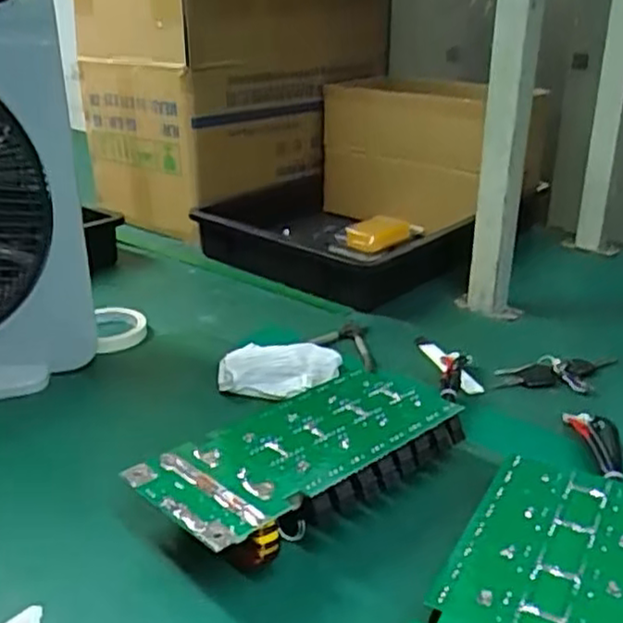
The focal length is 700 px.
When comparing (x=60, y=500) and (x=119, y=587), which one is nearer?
(x=119, y=587)

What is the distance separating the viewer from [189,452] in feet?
1.829

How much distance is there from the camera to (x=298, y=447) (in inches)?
22.00

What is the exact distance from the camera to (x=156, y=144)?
1067 mm

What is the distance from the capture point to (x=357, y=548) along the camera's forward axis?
0.547 m

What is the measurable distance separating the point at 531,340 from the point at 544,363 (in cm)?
13.2

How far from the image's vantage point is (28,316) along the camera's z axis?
749mm

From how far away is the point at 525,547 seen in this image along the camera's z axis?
46.8 centimetres

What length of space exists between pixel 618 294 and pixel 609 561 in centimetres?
61.9

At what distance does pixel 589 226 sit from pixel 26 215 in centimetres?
86.7

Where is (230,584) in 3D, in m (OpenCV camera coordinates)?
(-0.058, 0.196, 0.502)

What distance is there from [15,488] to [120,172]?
64.5 centimetres

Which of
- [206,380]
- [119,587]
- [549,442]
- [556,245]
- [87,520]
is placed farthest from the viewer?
[556,245]

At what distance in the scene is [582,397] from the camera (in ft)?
2.450

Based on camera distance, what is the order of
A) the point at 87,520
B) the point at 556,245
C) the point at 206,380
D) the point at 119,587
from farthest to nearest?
the point at 556,245 > the point at 206,380 > the point at 87,520 > the point at 119,587

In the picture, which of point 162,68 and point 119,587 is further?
point 162,68

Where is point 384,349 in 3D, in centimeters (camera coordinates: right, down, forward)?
(8.8, 4.6, 84.4)

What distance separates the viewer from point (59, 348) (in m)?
0.767

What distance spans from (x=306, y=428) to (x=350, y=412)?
1.73 inches

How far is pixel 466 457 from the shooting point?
0.643 m

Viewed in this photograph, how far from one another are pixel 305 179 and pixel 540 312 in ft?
1.750

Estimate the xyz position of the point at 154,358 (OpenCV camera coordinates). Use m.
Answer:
(-0.183, 0.055, 0.809)

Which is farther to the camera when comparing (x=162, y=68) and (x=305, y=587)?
(x=162, y=68)
